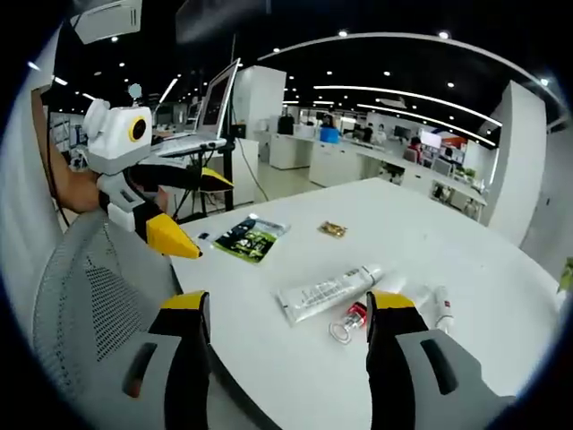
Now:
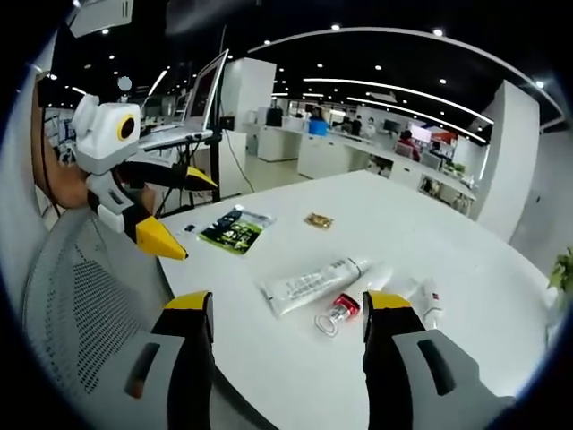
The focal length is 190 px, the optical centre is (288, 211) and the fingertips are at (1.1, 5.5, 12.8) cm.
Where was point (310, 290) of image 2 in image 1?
[324, 298]
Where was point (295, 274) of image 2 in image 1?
[309, 282]
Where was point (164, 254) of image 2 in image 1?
[176, 253]
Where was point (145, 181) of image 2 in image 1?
[158, 184]
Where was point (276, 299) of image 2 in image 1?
[290, 307]
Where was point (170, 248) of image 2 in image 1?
[182, 246]
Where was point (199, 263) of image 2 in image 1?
[214, 271]
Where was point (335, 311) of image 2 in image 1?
[349, 319]
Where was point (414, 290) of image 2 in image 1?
[427, 298]
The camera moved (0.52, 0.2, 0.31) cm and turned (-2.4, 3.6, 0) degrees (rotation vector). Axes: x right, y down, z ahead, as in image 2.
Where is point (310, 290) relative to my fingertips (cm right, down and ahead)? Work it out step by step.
Same point in image 1: (324, 298)
Lens distortion: small
Without the rotation = (324, 298) rotated by (2.4, -3.6, 0) degrees = (311, 288)
Disparity in y = 288 - 290 = -2 px, too small to triangulate
Estimated depth ≈ 25.9 cm
Right of the camera ≈ 3.2 cm
Down from the camera ≈ 11.6 cm
From the fingertips = (right, down, depth) - fingertips = (3.2, 11.6, 25.9) - (1.1, 5.5, 12.8) = (2.1, 6.1, 13.1) cm
Is that point where the fingertips would close? no
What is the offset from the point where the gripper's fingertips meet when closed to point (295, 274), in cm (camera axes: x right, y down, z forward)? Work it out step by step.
Same point in image 1: (309, 282)
Lens distortion: small
Without the rotation = (309, 282) rotated by (2.4, -3.6, 0) degrees = (297, 273)
Disparity in x = 297 - 295 = 2 px, too small to triangulate
Estimated depth ≈ 31.0 cm
Right of the camera ≈ 1.2 cm
Down from the camera ≈ 10.8 cm
From the fingertips = (right, down, depth) - fingertips = (1.2, 10.8, 31.0) - (1.1, 5.5, 12.8) = (0.1, 5.3, 18.2) cm
Is that point where the fingertips would close? no
